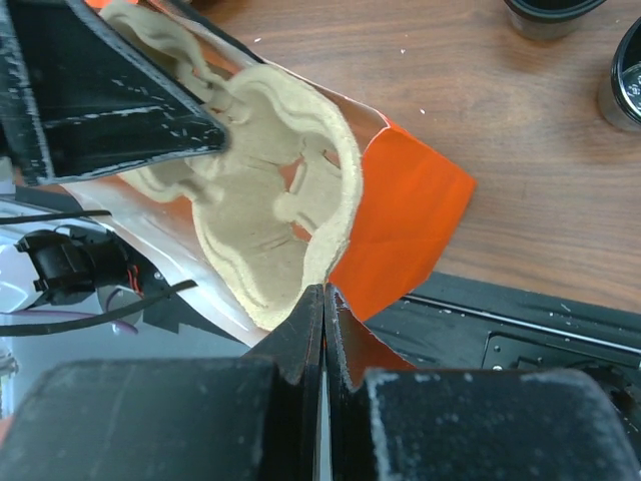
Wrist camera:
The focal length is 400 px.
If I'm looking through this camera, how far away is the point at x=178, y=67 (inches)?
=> approx. 8.1 inches
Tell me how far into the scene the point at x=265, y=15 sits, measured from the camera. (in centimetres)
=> approx. 45.1 centimetres
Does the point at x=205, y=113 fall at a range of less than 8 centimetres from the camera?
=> no
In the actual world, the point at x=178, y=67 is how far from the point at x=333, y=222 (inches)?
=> approx. 5.2 inches
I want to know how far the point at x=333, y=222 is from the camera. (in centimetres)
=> approx. 14.5 centimetres
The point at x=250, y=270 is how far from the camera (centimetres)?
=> approx. 19.1 centimetres
